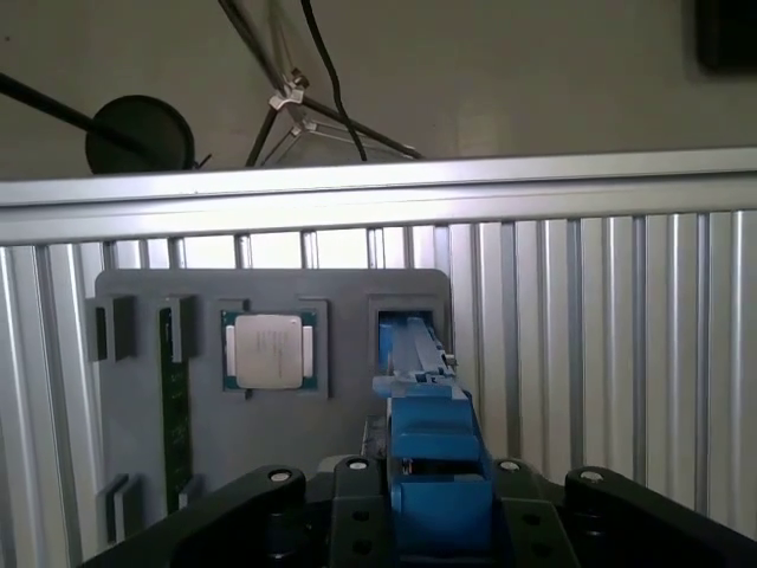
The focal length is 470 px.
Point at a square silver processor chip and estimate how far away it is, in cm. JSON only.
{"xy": [266, 340], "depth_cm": 26.1}
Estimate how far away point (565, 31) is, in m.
1.07
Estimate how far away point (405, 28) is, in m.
1.06
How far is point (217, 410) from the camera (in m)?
0.27
